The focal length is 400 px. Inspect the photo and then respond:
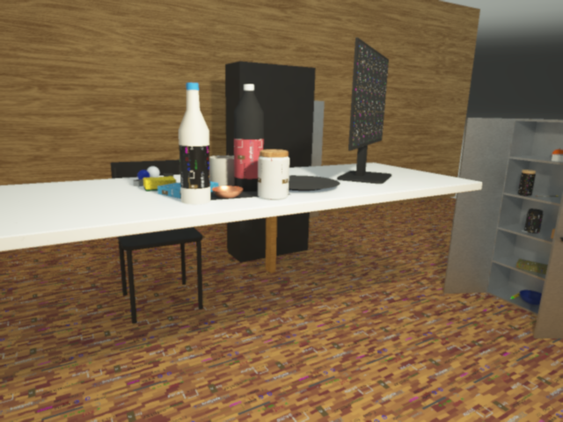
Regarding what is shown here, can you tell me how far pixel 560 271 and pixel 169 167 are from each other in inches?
89.43

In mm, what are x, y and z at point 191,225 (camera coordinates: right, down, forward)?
(-211, 34, 933)

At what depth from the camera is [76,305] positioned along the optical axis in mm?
2401

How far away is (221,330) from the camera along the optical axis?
2.172m

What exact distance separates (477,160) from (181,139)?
2068mm

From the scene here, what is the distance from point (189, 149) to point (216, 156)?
1.091 feet

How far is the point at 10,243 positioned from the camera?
2.482 feet

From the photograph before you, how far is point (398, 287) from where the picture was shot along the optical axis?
9.005ft

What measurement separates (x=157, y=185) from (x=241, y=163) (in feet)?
0.842

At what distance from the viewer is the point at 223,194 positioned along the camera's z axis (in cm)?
108.2

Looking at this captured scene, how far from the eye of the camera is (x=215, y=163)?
4.124 feet

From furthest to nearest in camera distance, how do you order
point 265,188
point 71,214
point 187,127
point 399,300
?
point 399,300, point 265,188, point 187,127, point 71,214

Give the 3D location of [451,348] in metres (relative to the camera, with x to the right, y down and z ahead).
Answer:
(0.878, 0.710, 2.052)

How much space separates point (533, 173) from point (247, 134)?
2032 mm

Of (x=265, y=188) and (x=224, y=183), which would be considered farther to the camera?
(x=224, y=183)

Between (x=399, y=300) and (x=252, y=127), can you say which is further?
(x=399, y=300)

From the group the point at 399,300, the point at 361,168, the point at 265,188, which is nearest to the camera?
the point at 265,188

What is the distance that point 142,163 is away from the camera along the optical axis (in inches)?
95.03

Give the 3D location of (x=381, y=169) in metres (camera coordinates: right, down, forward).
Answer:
(0.436, -0.183, 1.739)

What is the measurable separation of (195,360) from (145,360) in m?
0.237

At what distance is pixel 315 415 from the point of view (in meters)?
1.581

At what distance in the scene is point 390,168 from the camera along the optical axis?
1773 mm

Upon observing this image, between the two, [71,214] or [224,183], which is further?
[224,183]
